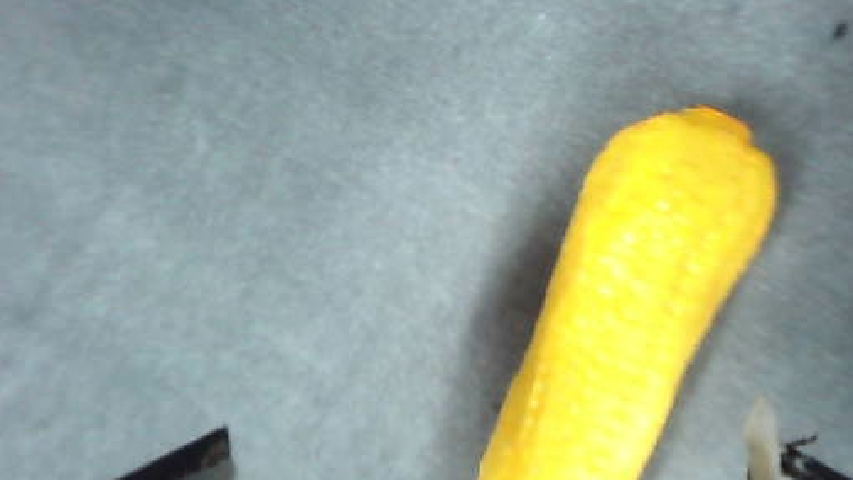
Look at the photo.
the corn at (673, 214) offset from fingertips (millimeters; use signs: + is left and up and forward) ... [-38, 32, 42]
